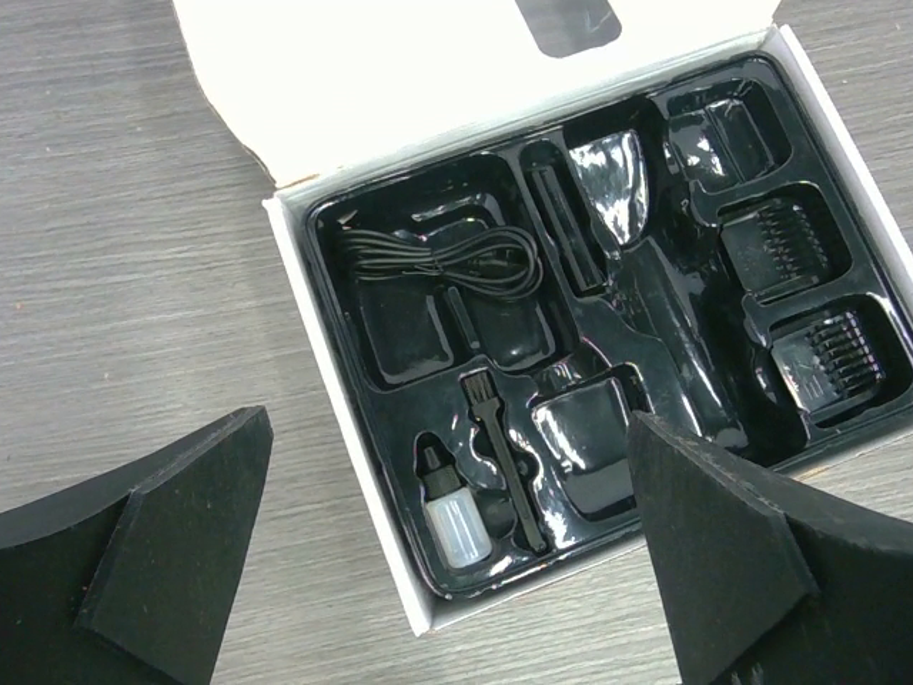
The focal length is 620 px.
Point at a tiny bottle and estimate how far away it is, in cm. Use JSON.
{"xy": [451, 510], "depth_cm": 26.8}
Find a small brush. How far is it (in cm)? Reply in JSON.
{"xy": [477, 384], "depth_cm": 27.9}
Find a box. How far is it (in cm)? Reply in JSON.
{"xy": [401, 84], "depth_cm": 29.4}
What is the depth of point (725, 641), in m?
0.096
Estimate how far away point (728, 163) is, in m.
0.311
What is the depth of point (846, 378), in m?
0.287
